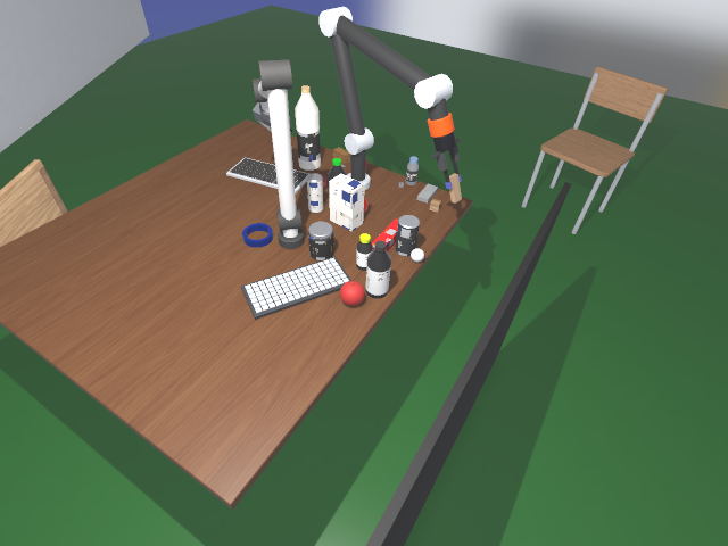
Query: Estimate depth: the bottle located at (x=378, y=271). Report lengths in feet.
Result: Its depth is about 3.9 feet.
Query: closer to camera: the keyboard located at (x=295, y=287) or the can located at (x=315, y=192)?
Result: The keyboard is closest.
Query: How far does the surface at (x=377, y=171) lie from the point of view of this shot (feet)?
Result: 5.8 feet or so.
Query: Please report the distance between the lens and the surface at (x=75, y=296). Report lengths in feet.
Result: 4.0 feet from the camera.
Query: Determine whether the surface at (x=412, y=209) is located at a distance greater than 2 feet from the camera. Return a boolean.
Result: True
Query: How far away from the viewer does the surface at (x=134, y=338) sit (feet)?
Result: 3.7 feet from the camera.
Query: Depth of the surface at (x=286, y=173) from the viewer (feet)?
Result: Its depth is about 3.9 feet.
